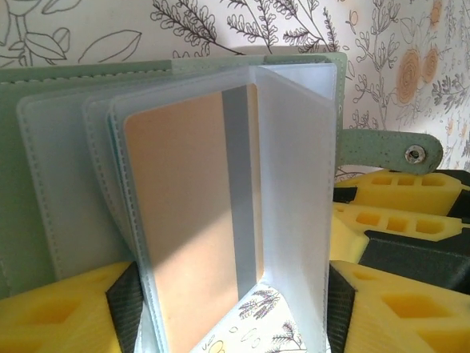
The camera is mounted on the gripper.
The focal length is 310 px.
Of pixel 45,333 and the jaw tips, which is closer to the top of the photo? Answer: the jaw tips
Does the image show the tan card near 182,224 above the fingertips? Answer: yes
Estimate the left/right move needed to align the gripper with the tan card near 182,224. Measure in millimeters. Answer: 15 left
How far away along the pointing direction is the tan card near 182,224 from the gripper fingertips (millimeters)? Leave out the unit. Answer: 12
